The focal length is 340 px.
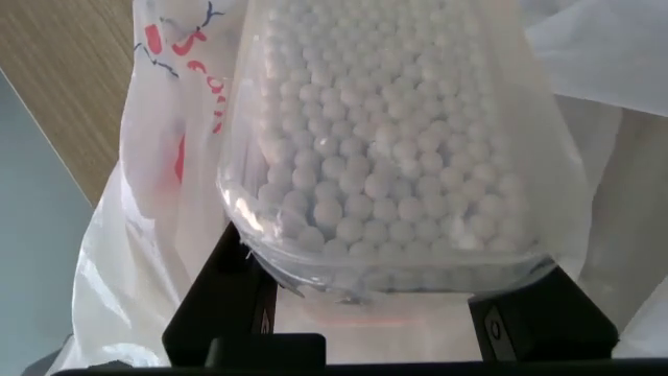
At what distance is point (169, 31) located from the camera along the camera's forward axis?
0.434ft

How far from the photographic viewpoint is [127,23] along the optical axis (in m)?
0.210

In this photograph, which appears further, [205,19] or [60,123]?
[60,123]

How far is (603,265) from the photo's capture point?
147 mm

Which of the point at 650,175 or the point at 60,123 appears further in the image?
the point at 60,123

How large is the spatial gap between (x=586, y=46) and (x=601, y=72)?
0.012m

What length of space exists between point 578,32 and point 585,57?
10 millimetres

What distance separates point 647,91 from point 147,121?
18.4 centimetres

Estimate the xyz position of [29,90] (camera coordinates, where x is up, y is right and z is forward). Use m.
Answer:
(0.060, -0.190, 0.212)

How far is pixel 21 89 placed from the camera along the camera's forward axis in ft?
0.697

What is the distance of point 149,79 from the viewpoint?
12.6 centimetres

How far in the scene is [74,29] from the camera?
21.3 cm

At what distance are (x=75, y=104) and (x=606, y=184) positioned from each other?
0.977 feet

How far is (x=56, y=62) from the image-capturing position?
0.212m

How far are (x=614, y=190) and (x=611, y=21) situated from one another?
74 mm

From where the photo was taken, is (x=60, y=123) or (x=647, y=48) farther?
(x=60, y=123)

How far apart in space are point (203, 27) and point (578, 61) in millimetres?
157

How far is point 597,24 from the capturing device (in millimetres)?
130

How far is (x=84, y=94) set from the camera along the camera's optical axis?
20.8 centimetres

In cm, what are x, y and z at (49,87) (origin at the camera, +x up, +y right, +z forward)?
(6.2, -17.7, 21.1)

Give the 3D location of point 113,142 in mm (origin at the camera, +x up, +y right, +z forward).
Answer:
(26, -132, 204)
